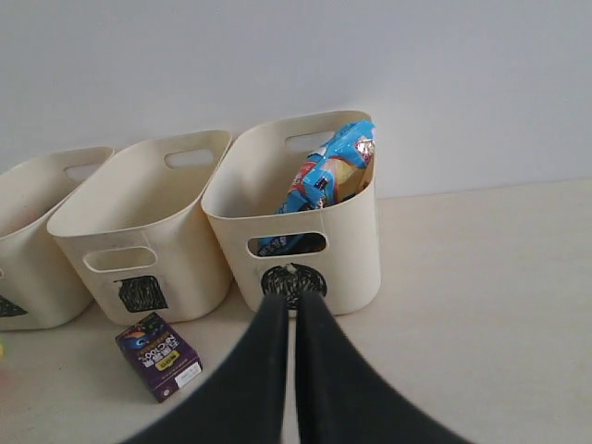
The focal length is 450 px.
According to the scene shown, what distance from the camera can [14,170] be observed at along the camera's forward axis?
0.694 metres

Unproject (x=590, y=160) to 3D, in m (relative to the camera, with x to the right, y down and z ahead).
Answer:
(0.380, -0.055, 0.590)

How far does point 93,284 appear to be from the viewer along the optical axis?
1.655 feet

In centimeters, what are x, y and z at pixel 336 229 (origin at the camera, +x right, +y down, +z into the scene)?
(3.8, 2.4, 41.4)

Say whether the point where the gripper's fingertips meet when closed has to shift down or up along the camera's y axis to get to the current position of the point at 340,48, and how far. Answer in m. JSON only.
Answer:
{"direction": "up", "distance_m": 0.222}

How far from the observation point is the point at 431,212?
615 mm

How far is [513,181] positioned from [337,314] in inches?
12.71

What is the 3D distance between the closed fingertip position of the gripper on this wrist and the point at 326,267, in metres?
0.324

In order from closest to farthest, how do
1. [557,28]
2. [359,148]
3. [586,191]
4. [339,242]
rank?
[339,242]
[359,148]
[557,28]
[586,191]

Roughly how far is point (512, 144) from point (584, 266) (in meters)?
0.188

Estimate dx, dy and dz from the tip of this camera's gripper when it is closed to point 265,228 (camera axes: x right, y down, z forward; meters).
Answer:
(-0.026, -0.008, 0.297)

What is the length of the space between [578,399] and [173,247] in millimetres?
375

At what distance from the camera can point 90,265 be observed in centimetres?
48.8

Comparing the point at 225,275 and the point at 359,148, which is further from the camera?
the point at 225,275

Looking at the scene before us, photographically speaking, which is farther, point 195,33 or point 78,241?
point 195,33

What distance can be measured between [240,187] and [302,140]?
0.400 ft

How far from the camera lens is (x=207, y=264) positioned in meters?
0.501

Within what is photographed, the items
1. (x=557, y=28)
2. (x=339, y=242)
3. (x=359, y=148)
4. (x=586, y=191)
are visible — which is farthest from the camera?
(x=586, y=191)

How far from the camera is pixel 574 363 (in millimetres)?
381

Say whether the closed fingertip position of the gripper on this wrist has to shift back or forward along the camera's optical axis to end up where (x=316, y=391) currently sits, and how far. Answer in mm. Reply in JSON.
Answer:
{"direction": "back", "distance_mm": 47}

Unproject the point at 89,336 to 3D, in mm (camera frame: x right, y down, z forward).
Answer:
(-245, 159, 549)

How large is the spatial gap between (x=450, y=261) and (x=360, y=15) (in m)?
0.305

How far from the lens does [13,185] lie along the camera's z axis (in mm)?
689

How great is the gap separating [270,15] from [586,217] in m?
0.444

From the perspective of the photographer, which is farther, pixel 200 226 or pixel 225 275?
pixel 225 275

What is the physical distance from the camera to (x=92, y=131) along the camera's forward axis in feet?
2.265

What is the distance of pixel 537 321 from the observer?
426 mm
